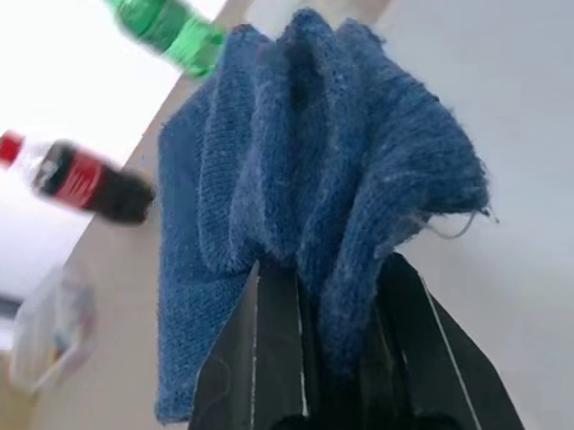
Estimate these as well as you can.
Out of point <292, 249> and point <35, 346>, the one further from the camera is point <35, 346>.
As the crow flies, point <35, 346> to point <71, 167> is 214 mm.
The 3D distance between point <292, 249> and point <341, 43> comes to 43 mm.
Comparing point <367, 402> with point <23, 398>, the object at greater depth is point <23, 398>.
